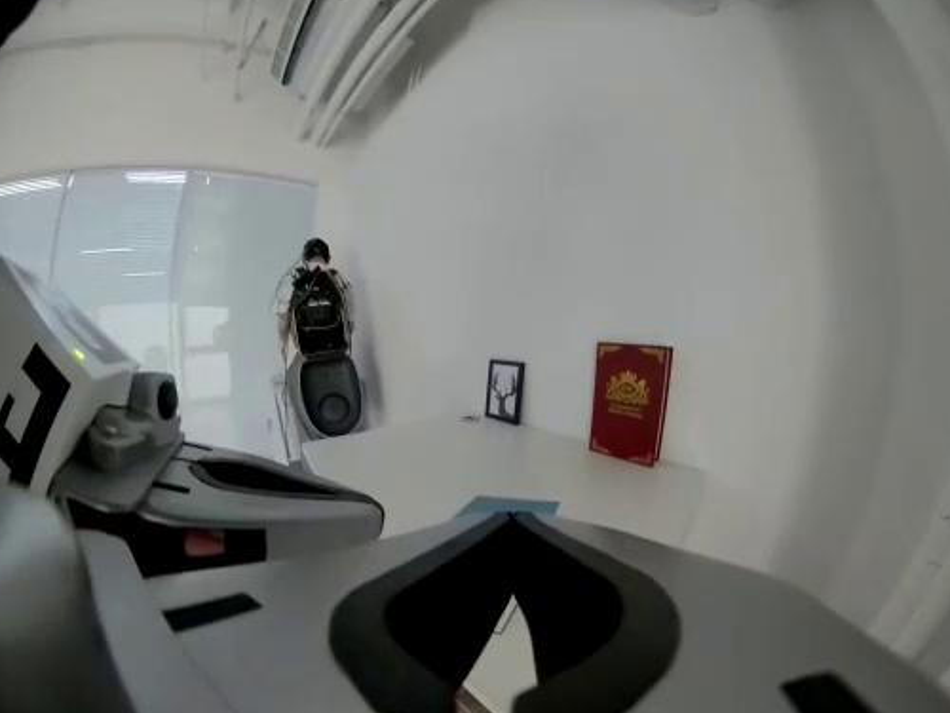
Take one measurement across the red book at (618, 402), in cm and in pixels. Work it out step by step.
True span ≈ 16.9 cm
Endpoints: (592, 400), (664, 406)
Apparent span = √((664 - 592)² + (406 - 400)²) = 72 px
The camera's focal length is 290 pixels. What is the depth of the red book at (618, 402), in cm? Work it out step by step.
Depth = focal length × true span / apparent span = 290 × 16.9 / 72 = 68.1 cm
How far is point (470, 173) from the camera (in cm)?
100.1
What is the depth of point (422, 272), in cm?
125.4
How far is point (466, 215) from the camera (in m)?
1.035
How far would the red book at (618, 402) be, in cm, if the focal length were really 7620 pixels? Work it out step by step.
Depth = focal length × true span / apparent span = 7620 × 16.9 / 72 = 1788.6 cm
